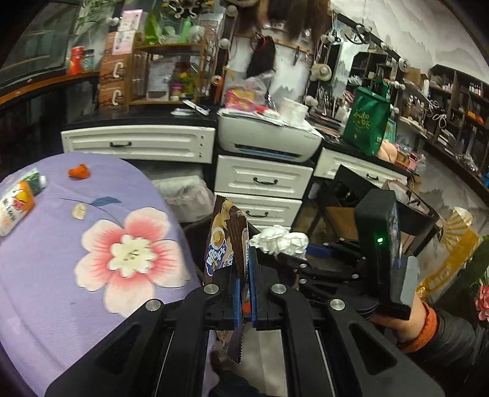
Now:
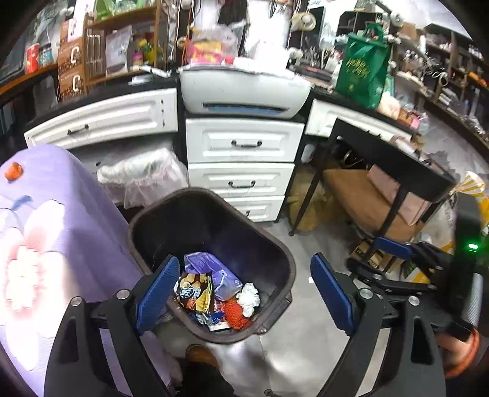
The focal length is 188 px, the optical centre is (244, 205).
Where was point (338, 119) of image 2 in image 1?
[341, 165]
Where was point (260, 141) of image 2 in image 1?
[276, 179]
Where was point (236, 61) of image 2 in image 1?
[265, 112]
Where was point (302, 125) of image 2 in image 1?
[311, 169]
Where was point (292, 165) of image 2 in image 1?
[300, 202]
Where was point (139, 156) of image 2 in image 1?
[174, 178]
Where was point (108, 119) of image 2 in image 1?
[151, 141]
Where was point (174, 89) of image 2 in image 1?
[213, 129]
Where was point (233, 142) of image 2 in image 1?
[254, 178]
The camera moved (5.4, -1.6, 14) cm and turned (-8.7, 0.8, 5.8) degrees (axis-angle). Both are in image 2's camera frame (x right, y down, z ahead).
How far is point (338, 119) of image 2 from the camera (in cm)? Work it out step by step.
In image 1: (341, 165)
Lens distortion: too large to triangulate
Depth by eye: about 54.0 cm
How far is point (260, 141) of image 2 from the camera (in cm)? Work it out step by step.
In image 1: (276, 179)
Lens distortion: small
Without the rotation = (276, 179) rotated by (8.7, -0.8, -5.8) degrees = (270, 146)
Parallax in x = 270 - 260 = 10 px
Pixels from centre = 270 - 244 = 26 px
Depth = (focal length * move right - pixels from centre * move ahead) / parallax = (188 * 5.4 - 26 * 14) / 10 = (1015.2 - 364) / 10 = 651.2 / 10 = 65.1 cm
